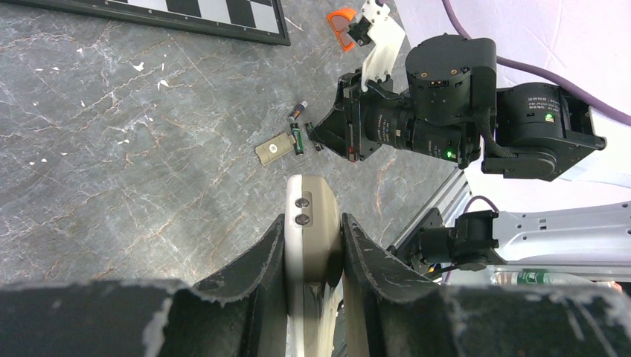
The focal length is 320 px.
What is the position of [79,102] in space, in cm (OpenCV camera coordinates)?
(-20.3, -6.5, 26.7)

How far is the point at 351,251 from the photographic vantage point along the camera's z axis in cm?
9.9

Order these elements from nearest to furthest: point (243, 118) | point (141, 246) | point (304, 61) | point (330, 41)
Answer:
1. point (141, 246)
2. point (243, 118)
3. point (304, 61)
4. point (330, 41)

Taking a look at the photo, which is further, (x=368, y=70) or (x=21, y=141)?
(x=368, y=70)

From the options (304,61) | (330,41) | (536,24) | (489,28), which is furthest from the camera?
(489,28)

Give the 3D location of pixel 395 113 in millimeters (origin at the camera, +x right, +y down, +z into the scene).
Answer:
(77, -68, 333)

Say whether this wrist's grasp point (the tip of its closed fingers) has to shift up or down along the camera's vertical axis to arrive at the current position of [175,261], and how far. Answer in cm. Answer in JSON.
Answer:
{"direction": "down", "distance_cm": 5.8}

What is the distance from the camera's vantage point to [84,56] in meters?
0.276

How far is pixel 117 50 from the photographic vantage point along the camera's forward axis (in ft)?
0.966

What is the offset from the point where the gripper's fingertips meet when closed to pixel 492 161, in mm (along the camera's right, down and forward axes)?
(155, -35, 137)

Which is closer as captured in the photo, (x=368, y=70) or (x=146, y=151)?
(x=146, y=151)

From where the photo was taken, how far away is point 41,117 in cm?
24.9

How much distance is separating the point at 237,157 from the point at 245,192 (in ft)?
0.134

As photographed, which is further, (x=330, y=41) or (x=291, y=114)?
(x=330, y=41)

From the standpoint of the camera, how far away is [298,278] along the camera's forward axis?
108 mm

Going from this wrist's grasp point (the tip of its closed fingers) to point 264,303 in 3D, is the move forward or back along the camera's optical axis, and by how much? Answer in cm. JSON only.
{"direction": "back", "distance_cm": 8.1}

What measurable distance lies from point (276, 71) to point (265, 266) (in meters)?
0.383

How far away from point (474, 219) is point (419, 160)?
7.47 inches

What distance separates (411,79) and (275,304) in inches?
8.88

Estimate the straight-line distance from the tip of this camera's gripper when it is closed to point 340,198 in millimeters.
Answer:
327

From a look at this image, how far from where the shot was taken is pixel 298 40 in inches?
18.45

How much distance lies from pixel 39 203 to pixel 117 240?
0.198 ft

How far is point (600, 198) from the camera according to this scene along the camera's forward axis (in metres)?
0.665

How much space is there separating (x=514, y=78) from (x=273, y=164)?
566 millimetres

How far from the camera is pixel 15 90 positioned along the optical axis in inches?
9.48

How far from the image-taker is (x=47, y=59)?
0.257 metres

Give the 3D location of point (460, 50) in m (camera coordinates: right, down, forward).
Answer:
(0.110, -0.102, 0.251)
